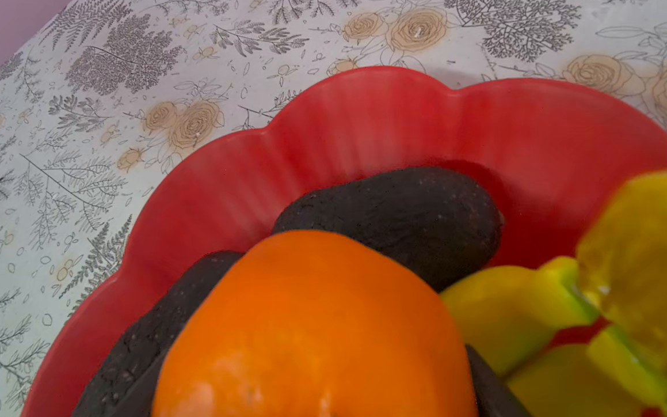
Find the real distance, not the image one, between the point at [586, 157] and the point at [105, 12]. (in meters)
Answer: 0.502 m
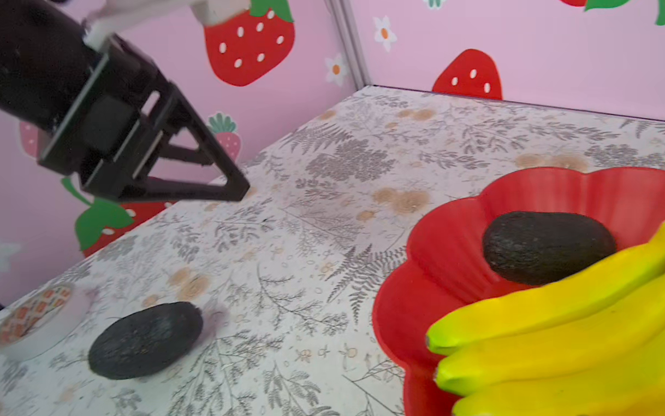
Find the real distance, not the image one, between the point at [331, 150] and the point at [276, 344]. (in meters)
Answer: 0.346 m
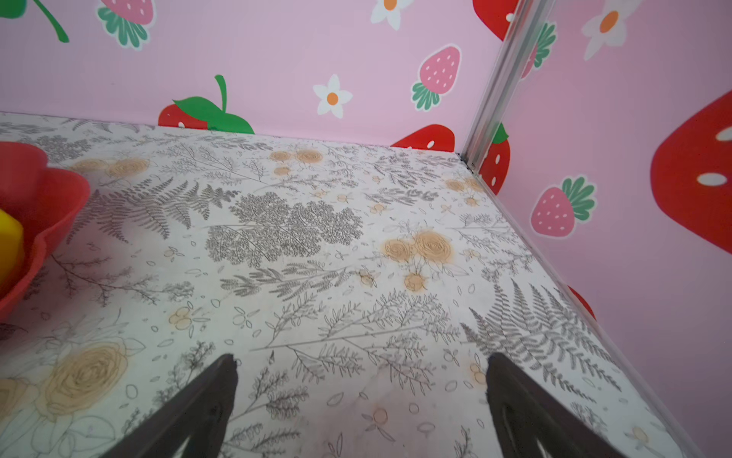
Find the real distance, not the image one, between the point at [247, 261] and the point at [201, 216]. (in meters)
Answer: 0.079 m
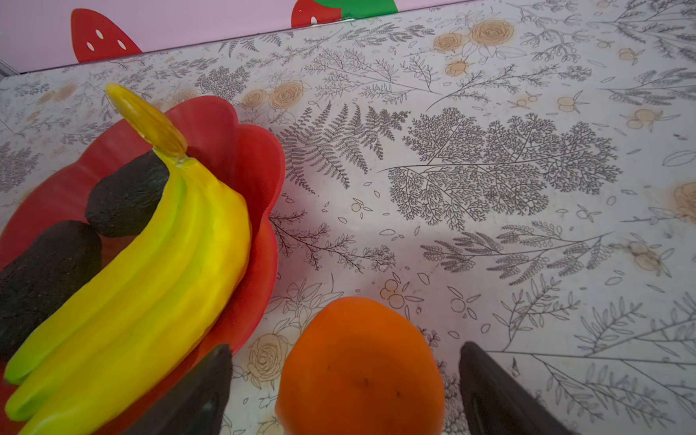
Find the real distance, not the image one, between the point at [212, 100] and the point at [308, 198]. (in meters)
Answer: 0.113 m
